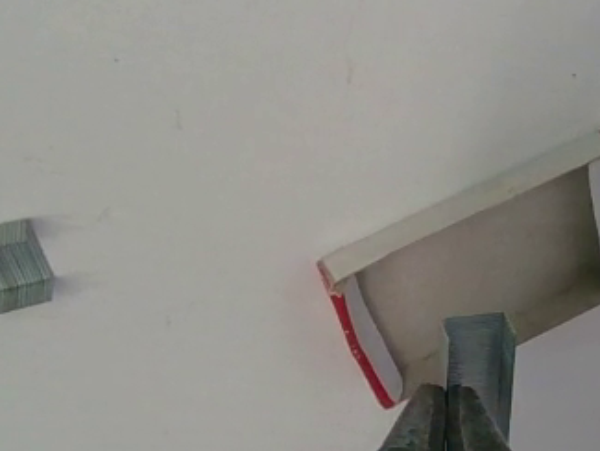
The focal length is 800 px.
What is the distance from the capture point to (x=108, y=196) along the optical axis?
146 mm

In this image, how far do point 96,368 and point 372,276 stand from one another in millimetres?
57

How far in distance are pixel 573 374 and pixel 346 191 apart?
0.087 metres

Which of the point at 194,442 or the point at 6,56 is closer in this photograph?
the point at 6,56

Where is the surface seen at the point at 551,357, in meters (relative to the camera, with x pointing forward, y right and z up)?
(0.192, 0.063, -0.033)

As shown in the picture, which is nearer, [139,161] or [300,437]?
[139,161]

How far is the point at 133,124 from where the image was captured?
14.1cm

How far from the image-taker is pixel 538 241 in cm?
17.2

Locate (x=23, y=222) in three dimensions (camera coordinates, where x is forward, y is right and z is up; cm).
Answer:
(14.4, -4.5, 0.0)

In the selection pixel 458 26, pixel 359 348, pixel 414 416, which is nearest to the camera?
pixel 414 416

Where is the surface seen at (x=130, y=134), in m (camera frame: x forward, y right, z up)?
(0.142, -0.027, 0.015)

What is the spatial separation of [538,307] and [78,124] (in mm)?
106

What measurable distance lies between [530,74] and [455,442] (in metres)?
0.078

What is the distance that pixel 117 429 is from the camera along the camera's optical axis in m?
0.172

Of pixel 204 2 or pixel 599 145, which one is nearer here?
pixel 204 2

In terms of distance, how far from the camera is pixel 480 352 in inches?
5.52

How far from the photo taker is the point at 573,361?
0.194 metres

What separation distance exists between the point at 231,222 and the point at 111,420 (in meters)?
0.051

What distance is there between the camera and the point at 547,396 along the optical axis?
0.650 feet

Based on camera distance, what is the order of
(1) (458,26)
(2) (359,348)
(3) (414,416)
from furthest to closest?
(2) (359,348) > (1) (458,26) > (3) (414,416)

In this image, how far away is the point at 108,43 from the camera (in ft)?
0.441

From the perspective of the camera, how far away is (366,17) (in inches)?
5.53

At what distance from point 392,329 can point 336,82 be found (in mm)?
59
